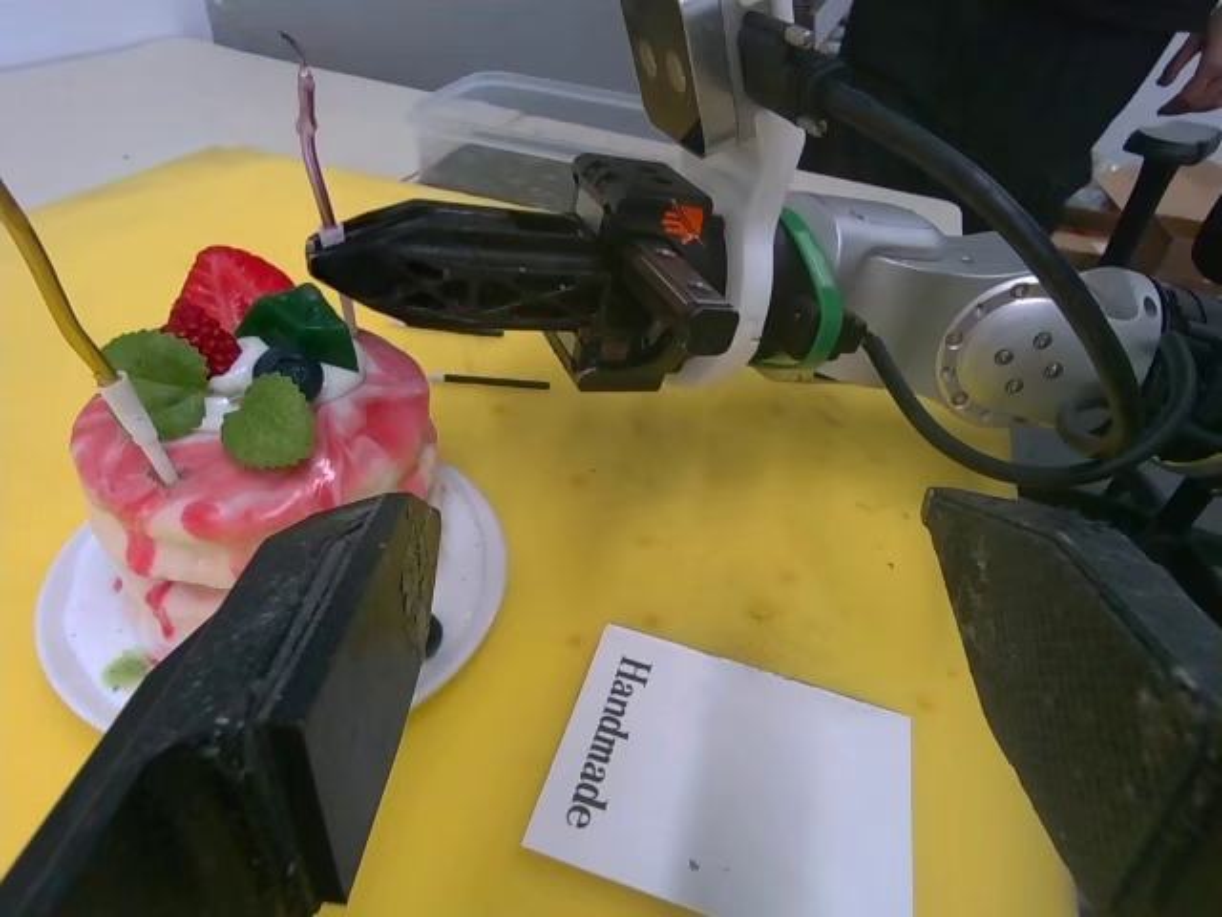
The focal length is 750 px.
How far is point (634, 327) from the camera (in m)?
0.214
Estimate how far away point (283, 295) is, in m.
0.179
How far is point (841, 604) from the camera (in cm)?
24.1
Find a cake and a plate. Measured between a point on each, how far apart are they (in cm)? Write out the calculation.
Cake: pixel (291, 419), depth ≈ 16.0 cm
Plate: pixel (83, 631), depth ≈ 18.7 cm
Gap across the image ≈ 8.3 cm
Depth gap = 18.7 − 16.0 = 2.7 cm
Straight-line distance = √(gap across the image² + depth gap²) = √(8.3² + 2.7²) = 8.7 cm
